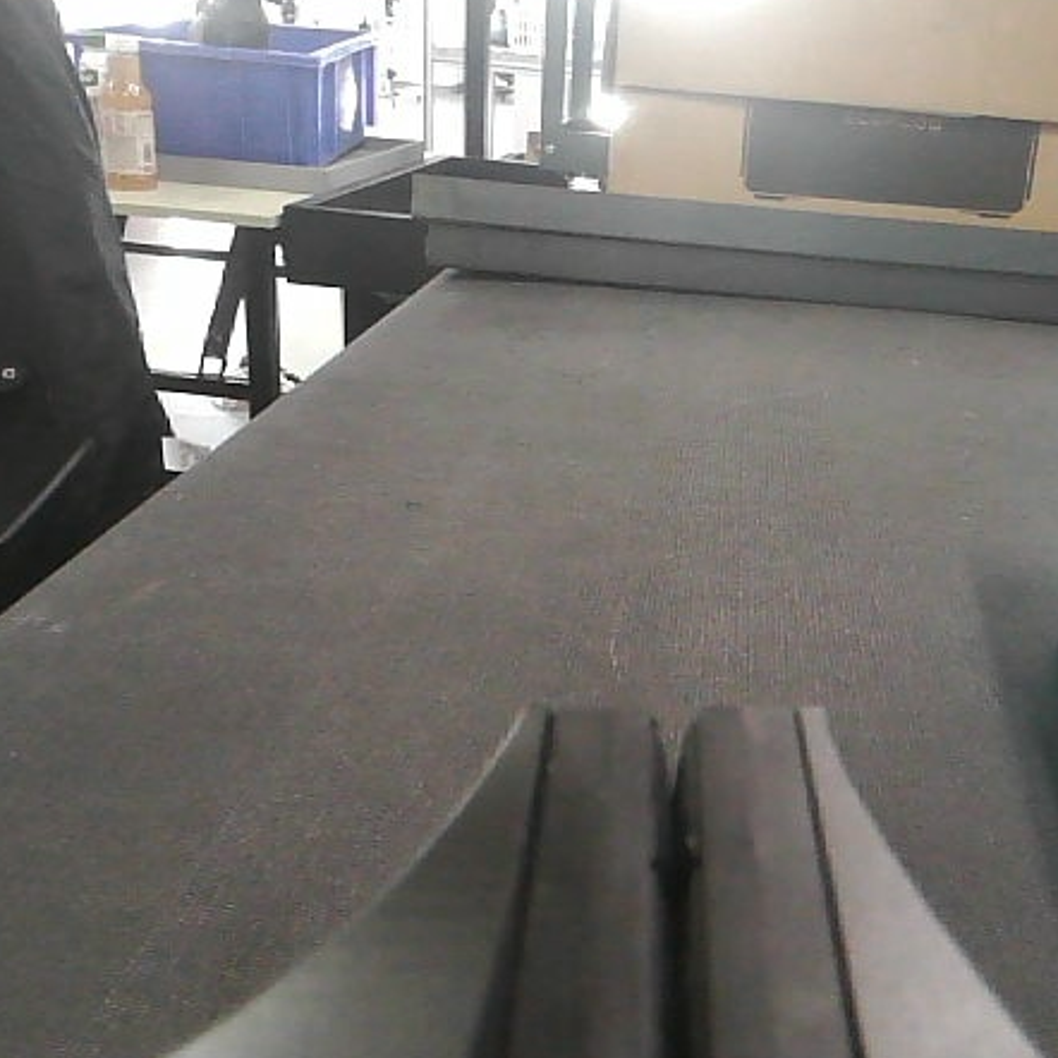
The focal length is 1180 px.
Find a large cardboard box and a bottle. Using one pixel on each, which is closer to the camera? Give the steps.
Large cardboard box: pixel (891, 80), depth ≈ 93.1 cm
Bottle: pixel (128, 120), depth ≈ 135.4 cm
Compare the depths: 93.1 < 135.4
Closer: large cardboard box
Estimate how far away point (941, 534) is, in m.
0.556
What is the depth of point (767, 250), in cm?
94.1
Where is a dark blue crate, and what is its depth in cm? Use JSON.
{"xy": [235, 94], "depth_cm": 144.6}
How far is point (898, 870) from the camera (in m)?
0.084
